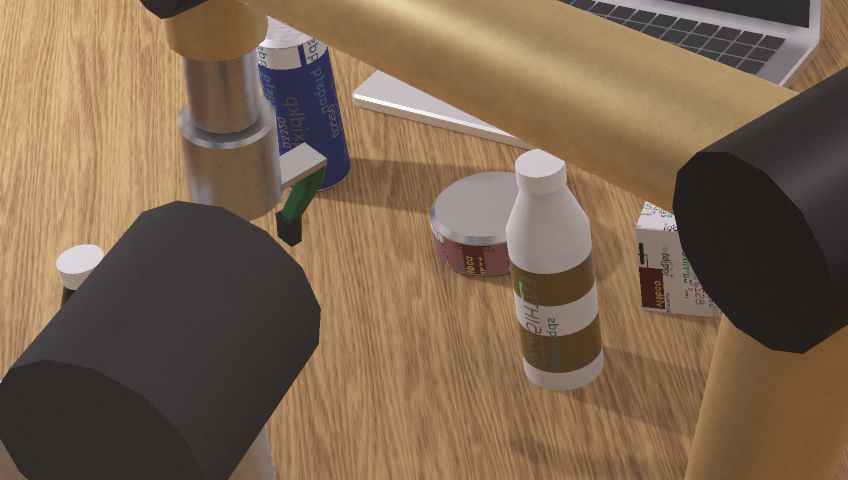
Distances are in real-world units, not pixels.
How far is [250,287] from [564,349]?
52.4 cm

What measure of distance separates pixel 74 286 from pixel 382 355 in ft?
0.69

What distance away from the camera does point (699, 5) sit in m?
1.49

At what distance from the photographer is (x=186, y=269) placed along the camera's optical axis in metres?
0.65

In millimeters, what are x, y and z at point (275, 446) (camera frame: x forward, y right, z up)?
(1167, -94, -131)

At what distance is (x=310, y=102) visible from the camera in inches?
52.66

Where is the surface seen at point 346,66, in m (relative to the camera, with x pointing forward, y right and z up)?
(1.530, -0.064, 0.144)

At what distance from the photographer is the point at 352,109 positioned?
147.5cm

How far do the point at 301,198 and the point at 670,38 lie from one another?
441mm

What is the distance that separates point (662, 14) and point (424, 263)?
34.5 centimetres

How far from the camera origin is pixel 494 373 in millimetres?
1195

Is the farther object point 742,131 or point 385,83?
point 385,83

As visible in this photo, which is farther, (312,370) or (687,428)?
(312,370)

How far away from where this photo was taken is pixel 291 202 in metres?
1.16

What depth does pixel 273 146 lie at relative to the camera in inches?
42.35

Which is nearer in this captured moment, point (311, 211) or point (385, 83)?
point (311, 211)

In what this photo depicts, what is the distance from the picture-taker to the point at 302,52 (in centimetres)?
131.3

